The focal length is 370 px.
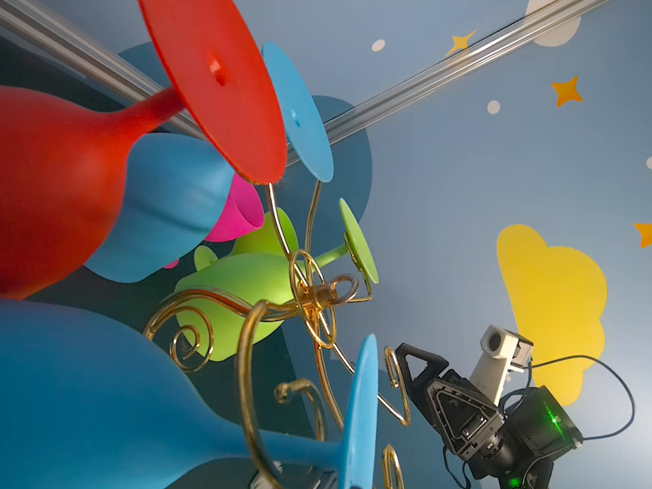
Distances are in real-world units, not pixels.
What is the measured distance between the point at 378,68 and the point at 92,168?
711 millimetres

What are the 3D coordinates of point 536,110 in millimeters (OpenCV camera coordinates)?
(426, -244, 768)

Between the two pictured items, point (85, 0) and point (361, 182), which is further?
point (361, 182)

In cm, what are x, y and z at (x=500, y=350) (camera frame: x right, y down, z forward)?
(20.0, 11.4, 40.1)

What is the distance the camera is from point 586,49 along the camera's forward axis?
750mm

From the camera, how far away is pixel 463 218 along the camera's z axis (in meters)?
0.795

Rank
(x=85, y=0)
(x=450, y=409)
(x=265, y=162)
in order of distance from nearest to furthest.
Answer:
(x=265, y=162), (x=450, y=409), (x=85, y=0)

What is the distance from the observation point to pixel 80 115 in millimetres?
149

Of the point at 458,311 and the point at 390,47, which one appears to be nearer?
the point at 390,47

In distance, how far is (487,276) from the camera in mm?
766

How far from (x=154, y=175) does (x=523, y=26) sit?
2.644 ft

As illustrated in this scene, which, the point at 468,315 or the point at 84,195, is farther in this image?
the point at 468,315

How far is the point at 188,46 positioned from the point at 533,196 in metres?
0.792

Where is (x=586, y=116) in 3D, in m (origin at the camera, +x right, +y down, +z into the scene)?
(0.508, -0.227, 0.738)

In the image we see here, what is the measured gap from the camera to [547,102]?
2.504ft

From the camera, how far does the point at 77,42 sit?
1.541ft

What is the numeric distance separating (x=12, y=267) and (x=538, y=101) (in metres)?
0.874

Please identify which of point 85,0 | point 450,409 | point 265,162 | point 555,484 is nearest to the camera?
point 265,162

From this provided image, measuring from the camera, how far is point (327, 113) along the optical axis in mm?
861

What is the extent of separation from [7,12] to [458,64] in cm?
72.1

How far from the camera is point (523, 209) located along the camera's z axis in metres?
0.758

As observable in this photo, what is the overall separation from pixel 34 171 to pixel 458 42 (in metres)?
0.809

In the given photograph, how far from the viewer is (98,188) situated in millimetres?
147
